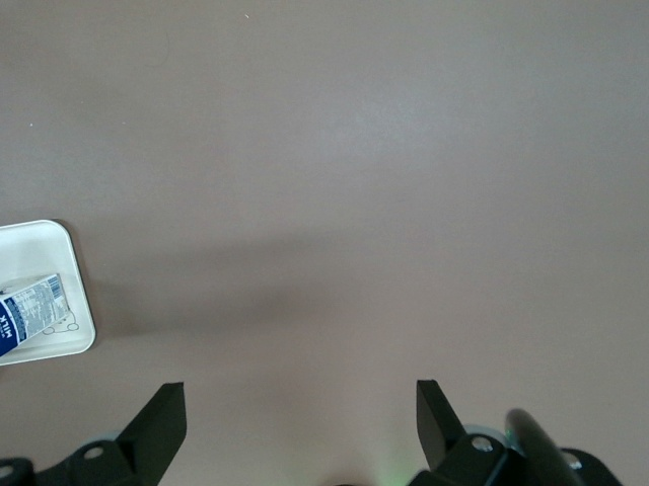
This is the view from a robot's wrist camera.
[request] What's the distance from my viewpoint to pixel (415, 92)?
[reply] 57.5 centimeters.
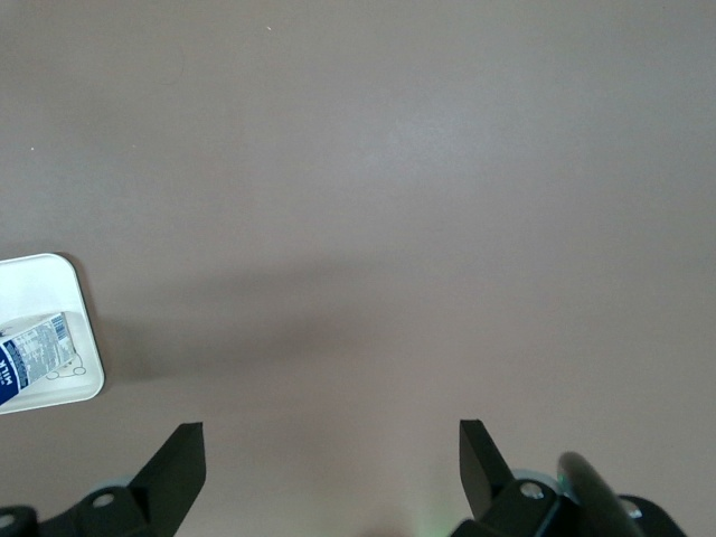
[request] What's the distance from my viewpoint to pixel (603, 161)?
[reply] 58.9 centimeters.
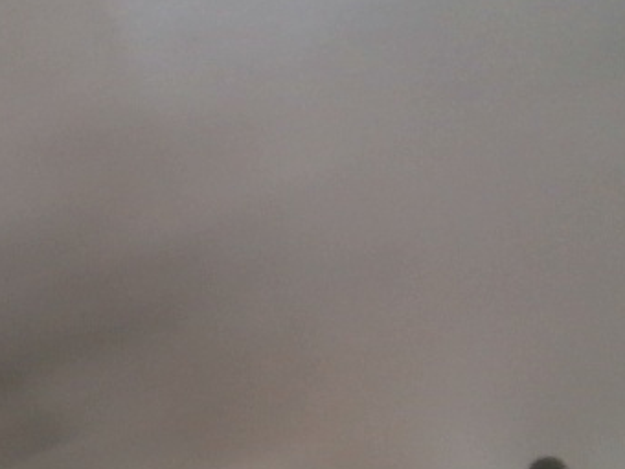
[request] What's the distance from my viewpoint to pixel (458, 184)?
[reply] 62.1 centimeters.
